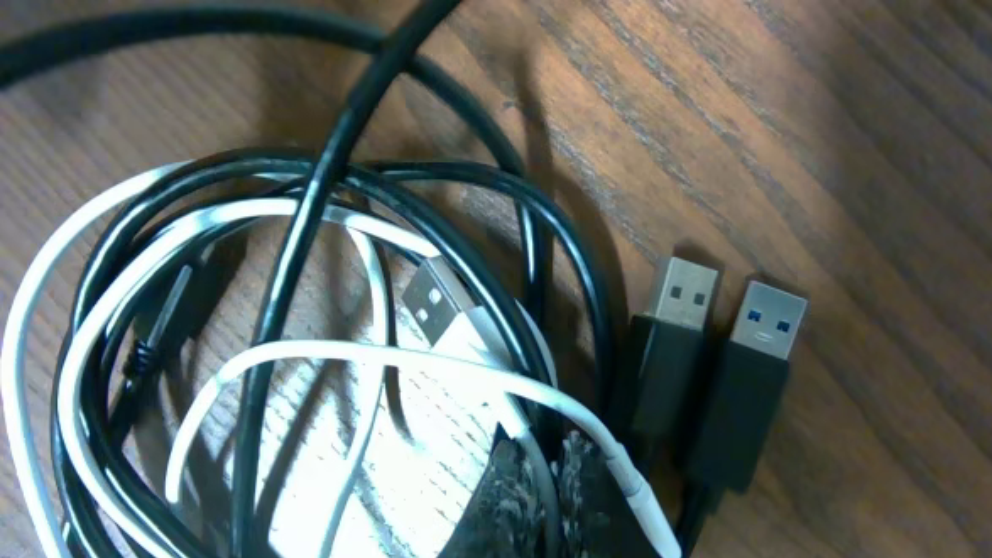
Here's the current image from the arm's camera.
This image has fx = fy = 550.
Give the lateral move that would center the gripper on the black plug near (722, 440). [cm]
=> 3.6 right
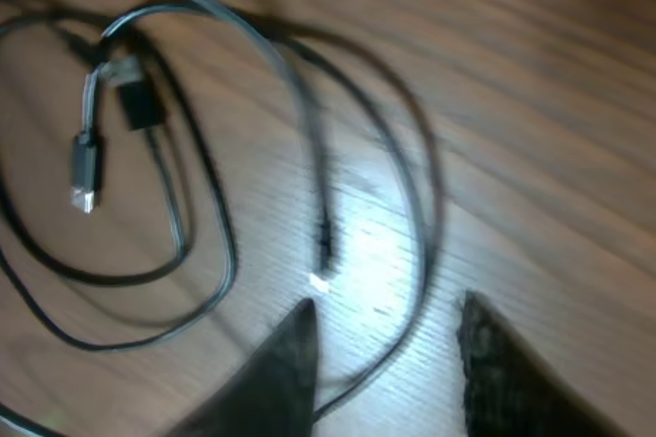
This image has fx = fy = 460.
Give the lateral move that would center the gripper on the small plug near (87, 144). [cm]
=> 14.9 left
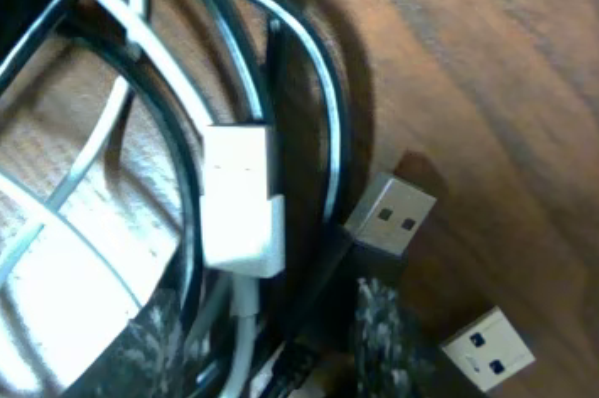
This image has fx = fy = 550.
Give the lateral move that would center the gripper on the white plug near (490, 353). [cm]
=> 4.3 right
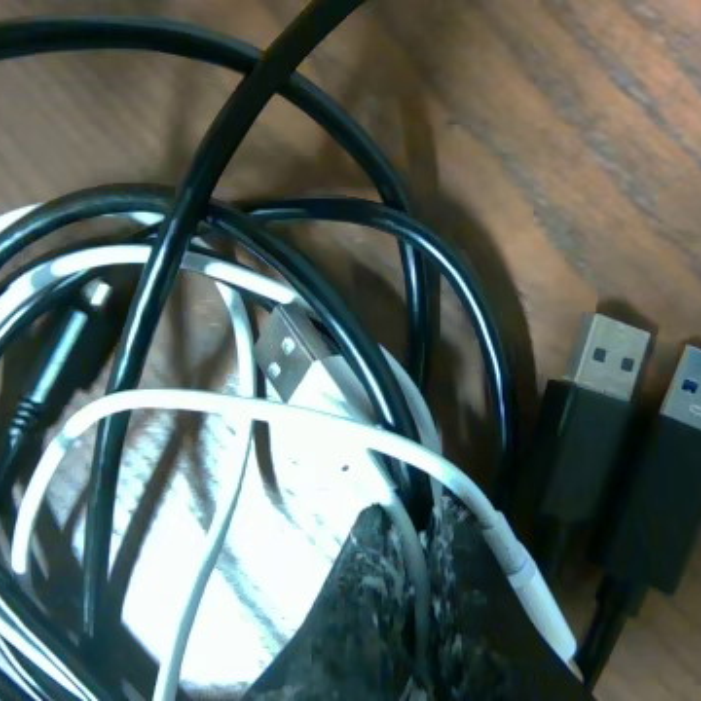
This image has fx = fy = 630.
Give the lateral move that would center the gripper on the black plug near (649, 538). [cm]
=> 4.1 right
